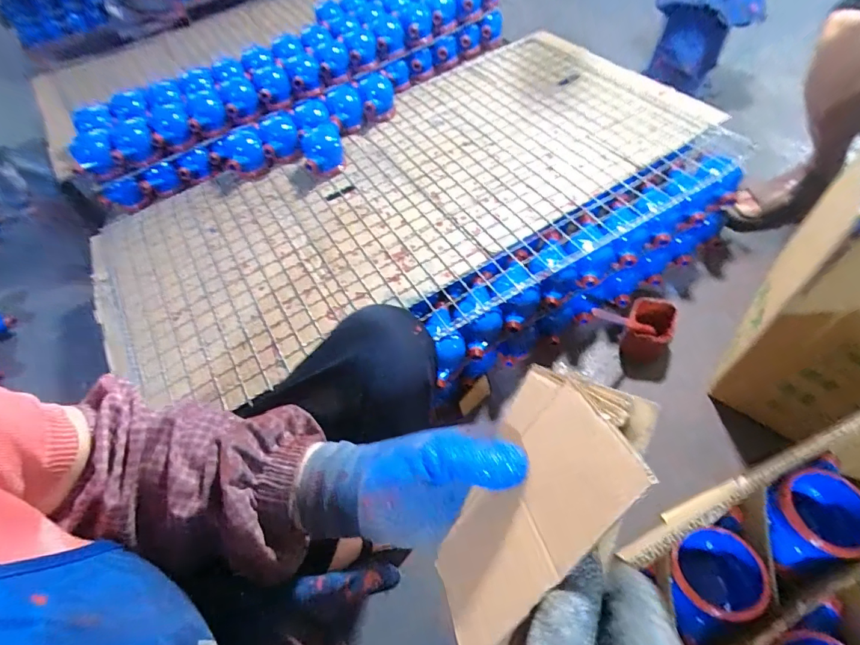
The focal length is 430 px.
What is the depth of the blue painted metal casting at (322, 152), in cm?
91.0
